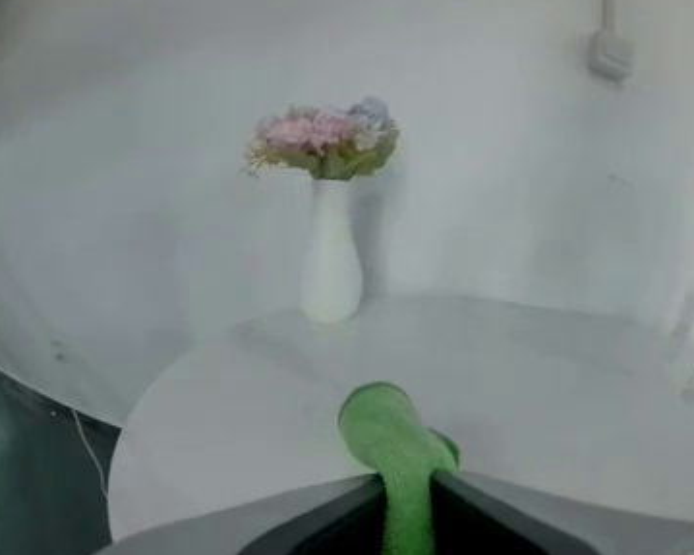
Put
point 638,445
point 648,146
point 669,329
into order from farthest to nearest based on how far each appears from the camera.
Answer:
point 669,329 > point 648,146 > point 638,445

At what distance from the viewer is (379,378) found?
30.1cm

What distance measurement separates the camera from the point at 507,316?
494mm

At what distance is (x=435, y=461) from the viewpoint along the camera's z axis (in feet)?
0.289

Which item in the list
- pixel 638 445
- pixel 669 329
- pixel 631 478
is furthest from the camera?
pixel 669 329

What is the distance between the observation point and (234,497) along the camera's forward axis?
163 mm

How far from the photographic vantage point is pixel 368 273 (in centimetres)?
63.8

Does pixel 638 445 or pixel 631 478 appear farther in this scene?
pixel 638 445

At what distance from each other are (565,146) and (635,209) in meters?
0.224

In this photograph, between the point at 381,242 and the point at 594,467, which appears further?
the point at 381,242

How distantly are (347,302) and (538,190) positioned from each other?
1.483 feet

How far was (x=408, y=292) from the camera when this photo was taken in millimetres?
625

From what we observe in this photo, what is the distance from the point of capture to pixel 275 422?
0.236 metres

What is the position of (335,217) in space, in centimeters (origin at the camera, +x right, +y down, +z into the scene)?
(-1.7, -8.4, 42.1)

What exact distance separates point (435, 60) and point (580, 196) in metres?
0.408

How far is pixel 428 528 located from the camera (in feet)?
0.252

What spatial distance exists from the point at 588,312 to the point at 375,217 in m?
0.539

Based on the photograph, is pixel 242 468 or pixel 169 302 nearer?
pixel 242 468

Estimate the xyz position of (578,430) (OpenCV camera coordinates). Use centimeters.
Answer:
(22.1, 14.4, 19.9)

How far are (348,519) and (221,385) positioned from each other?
0.257m

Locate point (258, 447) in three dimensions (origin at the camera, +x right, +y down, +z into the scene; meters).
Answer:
(-0.075, 0.130, 0.208)

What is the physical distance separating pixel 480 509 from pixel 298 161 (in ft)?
1.304

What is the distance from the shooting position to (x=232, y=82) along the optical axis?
0.622m
